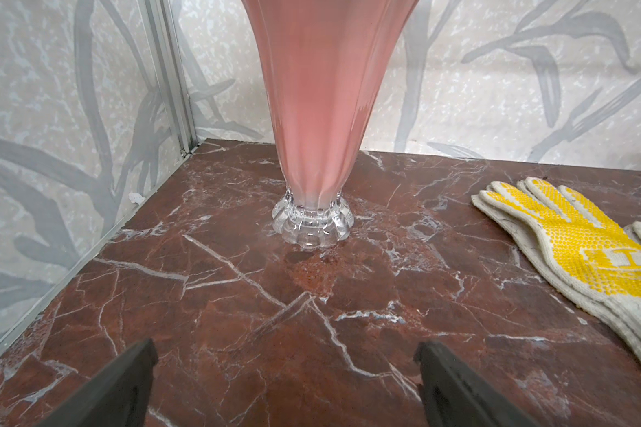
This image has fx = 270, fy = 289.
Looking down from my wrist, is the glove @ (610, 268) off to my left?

No.

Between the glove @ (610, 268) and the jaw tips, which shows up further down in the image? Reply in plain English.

The jaw tips are further down in the image.

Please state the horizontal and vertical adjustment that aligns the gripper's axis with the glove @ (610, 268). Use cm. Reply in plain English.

In the gripper frame, pointing the fingers straight at the glove @ (610, 268) calls for a shift of 28.9 centimeters right and 7.2 centimeters down.

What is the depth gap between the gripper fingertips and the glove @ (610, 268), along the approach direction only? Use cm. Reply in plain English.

Ignoring sideways offset, the glove @ (610, 268) is ahead of the fingertips along the tool axis by 12.9 centimeters.

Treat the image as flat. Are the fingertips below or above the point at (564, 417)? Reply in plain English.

In the image, the fingertips are above the point at (564, 417).

